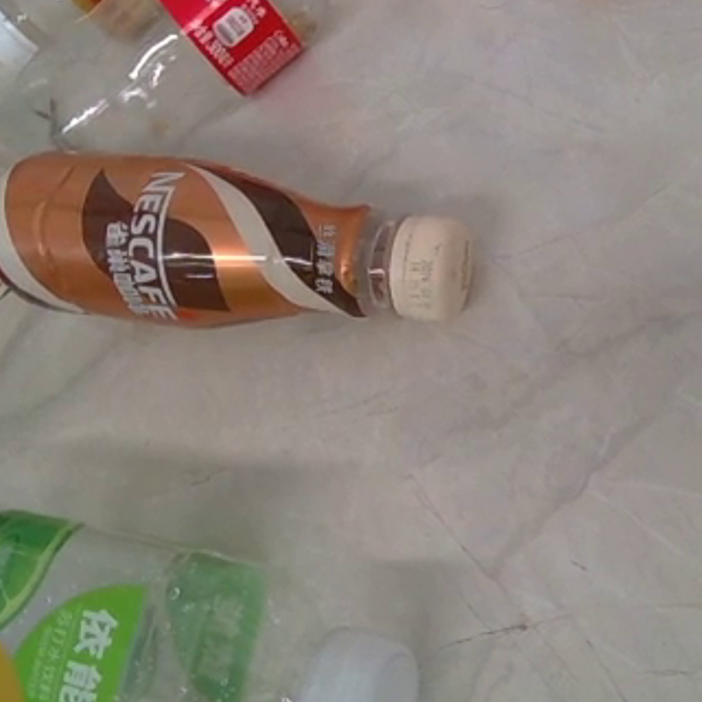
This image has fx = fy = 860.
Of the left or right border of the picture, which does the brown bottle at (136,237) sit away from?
Right.

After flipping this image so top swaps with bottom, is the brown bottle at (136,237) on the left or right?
Left.

